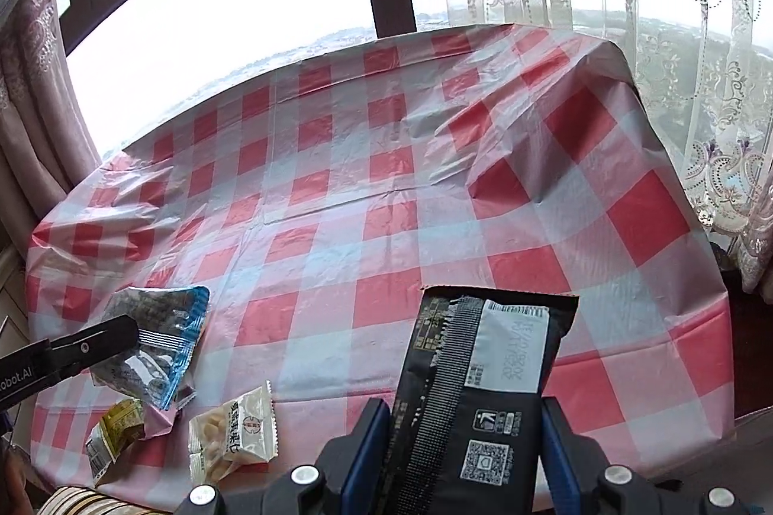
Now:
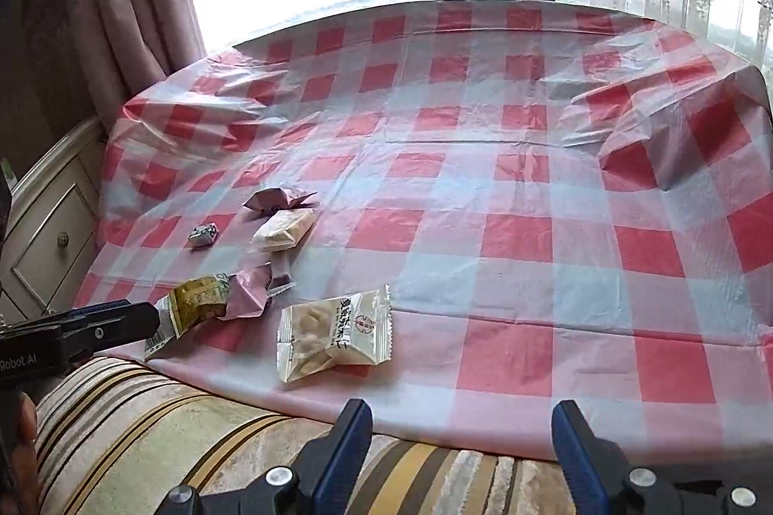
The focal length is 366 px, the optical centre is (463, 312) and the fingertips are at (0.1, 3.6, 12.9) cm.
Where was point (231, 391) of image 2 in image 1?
[165, 505]
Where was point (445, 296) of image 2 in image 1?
[324, 379]
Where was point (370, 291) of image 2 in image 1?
[255, 389]
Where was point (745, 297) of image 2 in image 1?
[644, 292]
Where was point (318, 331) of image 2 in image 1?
[218, 437]
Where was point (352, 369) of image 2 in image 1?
[253, 468]
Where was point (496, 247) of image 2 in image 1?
[368, 314]
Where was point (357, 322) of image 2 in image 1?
[245, 424]
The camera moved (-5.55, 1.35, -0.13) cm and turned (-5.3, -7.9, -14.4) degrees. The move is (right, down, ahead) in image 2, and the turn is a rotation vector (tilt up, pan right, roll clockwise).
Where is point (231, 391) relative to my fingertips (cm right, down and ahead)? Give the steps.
Match in image 1: (165, 505)
Lens distortion: too large to triangulate
Estimated depth ≈ 20.4 cm
Right of the camera ≈ -15.4 cm
Down from the camera ≈ 5.3 cm
From the fingertips = (right, down, depth) − fingertips = (-15.4, 5.3, 20.4) − (0.1, 3.6, 12.9) = (-15.5, 1.7, 7.5) cm
Between the fingers? no
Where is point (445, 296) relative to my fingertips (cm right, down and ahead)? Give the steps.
Match in image 1: (324, 379)
Lens distortion: too large to triangulate
Estimated depth ≈ 25.3 cm
Right of the camera = (x − centre x) × depth ÷ focal length = (445 − 463) × 25.3 ÷ 366 = -1.2 cm
Down from the camera = (y − centre y) × depth ÷ focal length = (296 − 312) × 25.3 ÷ 366 = -1.1 cm
From the fingertips = (right, down, depth) − fingertips = (-1.2, -1.1, 25.3) − (0.1, 3.6, 12.9) = (-1.3, -4.7, 12.4) cm
Between the fingers? no
